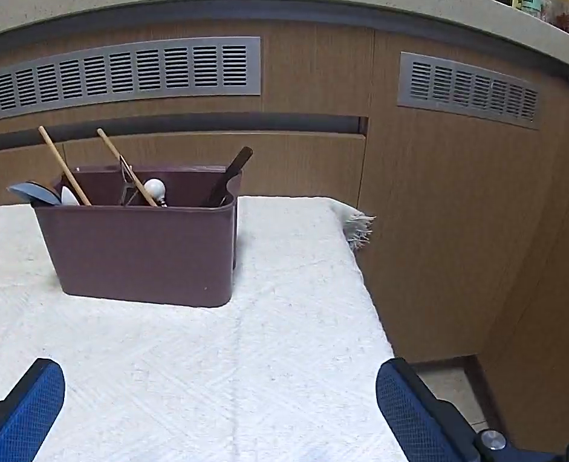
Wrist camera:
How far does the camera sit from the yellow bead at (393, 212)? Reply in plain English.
I don't see the yellow bead anywhere in the frame.
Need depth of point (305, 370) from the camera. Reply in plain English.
The camera is 10.8 inches from point (305, 370).
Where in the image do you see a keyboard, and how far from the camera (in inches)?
I can't find the keyboard in this picture.
